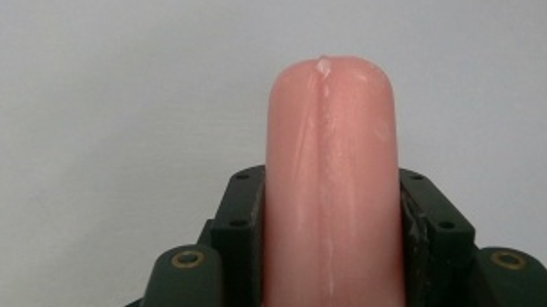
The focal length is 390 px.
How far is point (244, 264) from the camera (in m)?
0.081
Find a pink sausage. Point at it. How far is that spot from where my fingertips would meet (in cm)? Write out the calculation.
Where the fingertips would meet: at (318, 191), depth ~ 10.8 cm
Pink sausage: at (334, 236), depth ~ 8.3 cm
Ahead = object depth - fingertip depth = 8.3 - 10.8 = -2.5 cm
Right of the fingertips ~ 0.2 cm
Down from the fingertips ~ 1.1 cm
Total distance = sqrt(ahead**2 + right**2 + down**2) = sqrt((-2.5)**2 + 0.2**2 + 1.1**2) = 2.7 cm
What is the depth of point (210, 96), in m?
0.172
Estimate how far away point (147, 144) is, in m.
0.163
